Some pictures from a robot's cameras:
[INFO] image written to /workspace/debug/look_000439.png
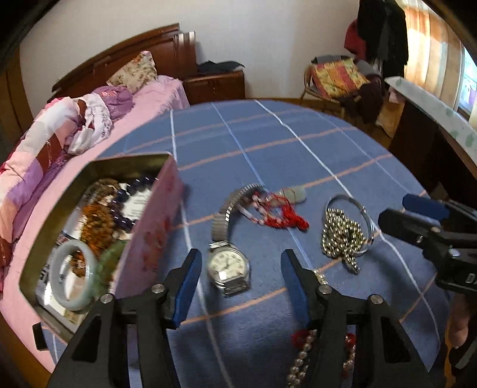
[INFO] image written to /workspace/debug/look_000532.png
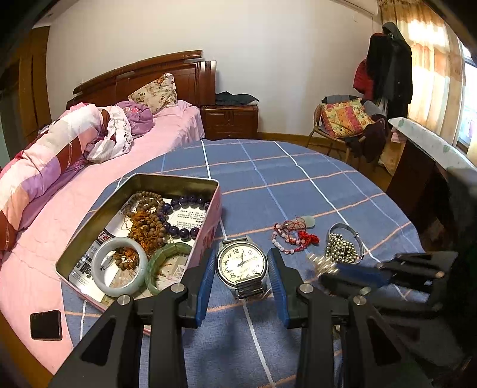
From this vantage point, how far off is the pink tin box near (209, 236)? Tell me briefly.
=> 202mm, roughly.
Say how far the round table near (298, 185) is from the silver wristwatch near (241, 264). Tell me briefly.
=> I'd say 239mm.
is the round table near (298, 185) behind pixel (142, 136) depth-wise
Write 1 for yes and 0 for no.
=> 0
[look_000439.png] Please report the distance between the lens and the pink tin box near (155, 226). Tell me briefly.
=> 139mm, roughly.
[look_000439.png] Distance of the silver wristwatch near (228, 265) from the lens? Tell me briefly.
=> Around 132mm.
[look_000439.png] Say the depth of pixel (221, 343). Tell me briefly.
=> Roughly 104mm.
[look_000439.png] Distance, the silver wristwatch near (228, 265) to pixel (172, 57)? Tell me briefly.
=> 1800mm or so.
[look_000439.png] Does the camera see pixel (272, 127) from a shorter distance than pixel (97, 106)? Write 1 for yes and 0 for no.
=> 1
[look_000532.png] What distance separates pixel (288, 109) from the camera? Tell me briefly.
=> About 1856mm from the camera.
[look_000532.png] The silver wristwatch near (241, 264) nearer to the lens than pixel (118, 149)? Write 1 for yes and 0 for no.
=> 1
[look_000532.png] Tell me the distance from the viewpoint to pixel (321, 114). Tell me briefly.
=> The depth is 1278mm.
